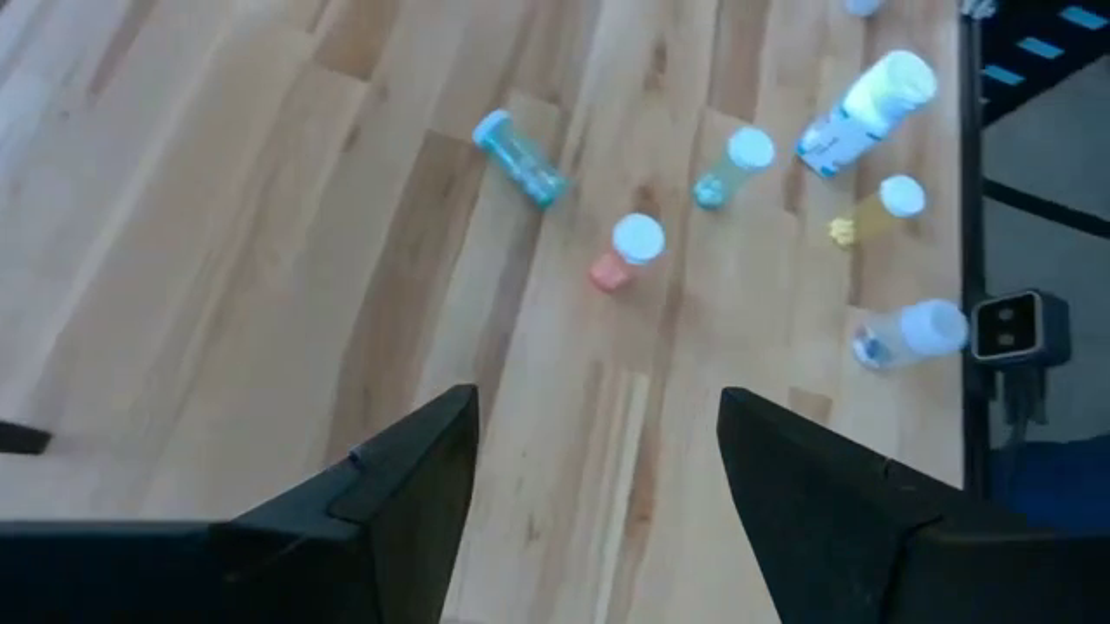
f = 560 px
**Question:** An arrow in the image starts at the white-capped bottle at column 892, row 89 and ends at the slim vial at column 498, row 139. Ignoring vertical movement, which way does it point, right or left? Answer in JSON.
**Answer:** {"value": "left"}

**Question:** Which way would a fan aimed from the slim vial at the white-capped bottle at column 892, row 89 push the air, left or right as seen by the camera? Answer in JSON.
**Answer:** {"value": "right"}

